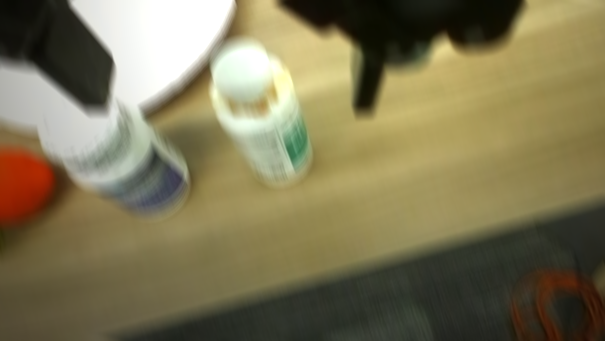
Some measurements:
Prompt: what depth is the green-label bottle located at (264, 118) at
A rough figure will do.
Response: Around 21 cm.

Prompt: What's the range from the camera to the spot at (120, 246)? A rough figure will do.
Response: Around 28 cm.

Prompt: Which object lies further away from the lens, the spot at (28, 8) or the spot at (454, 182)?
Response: The spot at (454, 182).

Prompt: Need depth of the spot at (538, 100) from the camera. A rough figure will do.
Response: Around 28 cm.

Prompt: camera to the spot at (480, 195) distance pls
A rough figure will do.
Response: Around 26 cm.

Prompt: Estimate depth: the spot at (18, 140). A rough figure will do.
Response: Around 32 cm.

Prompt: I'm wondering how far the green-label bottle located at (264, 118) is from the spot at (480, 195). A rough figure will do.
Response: Around 14 cm.

